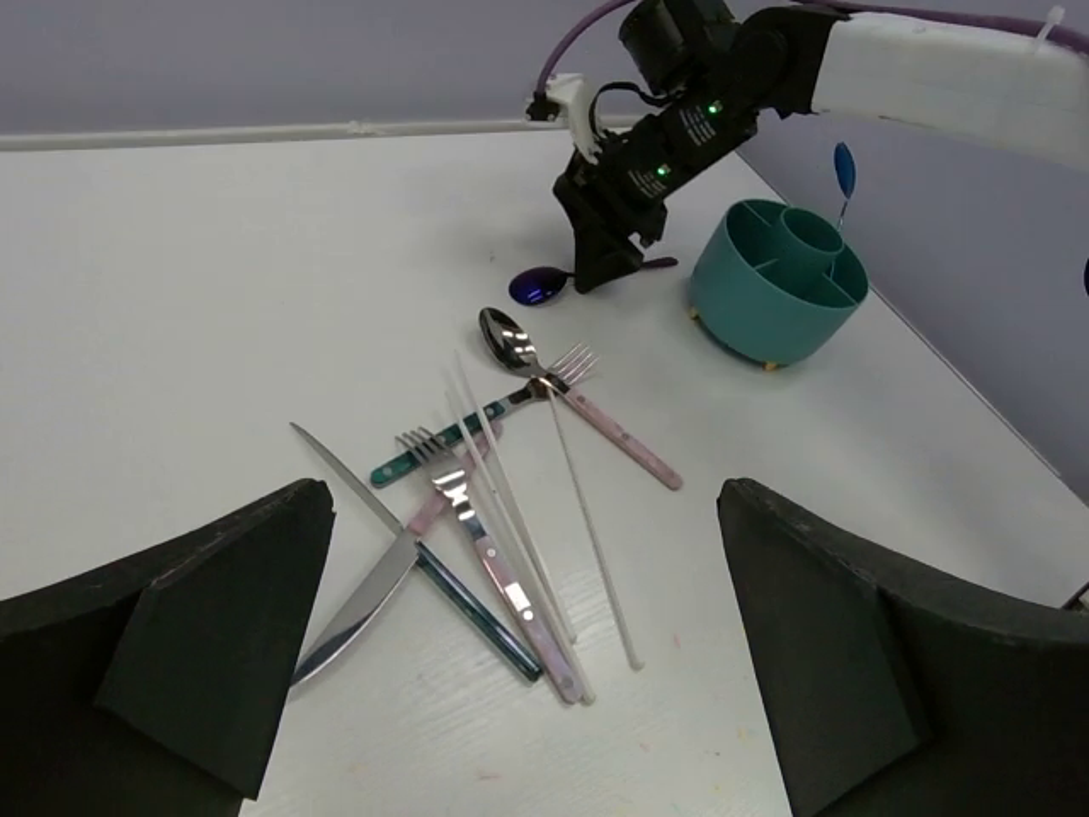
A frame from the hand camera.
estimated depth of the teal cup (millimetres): 599
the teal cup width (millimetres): 137
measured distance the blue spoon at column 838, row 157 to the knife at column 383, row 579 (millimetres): 718
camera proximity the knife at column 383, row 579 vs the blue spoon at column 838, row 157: knife
